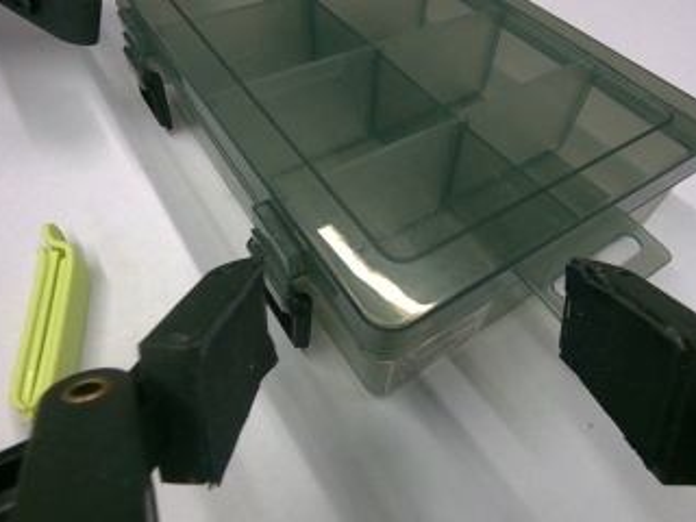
Q1. nearer the camera? the spot at x=436, y=114 or the latch located at x=292, y=307
A1. the latch located at x=292, y=307

Q2. From the camera's point of view, is the spot at x=492, y=114 or the spot at x=523, y=283 farther away?
A2. the spot at x=492, y=114

Q3. how far away is the spot at x=575, y=212 from the camera in this shot
A3. 12.0 cm

Q4. What is the distance between the camera and the green clip located at x=51, y=320?
A4. 13.9 cm

Q5. Work out how far the spot at x=490, y=501 is from the camera's viewpoint.
A5. 12.1 cm

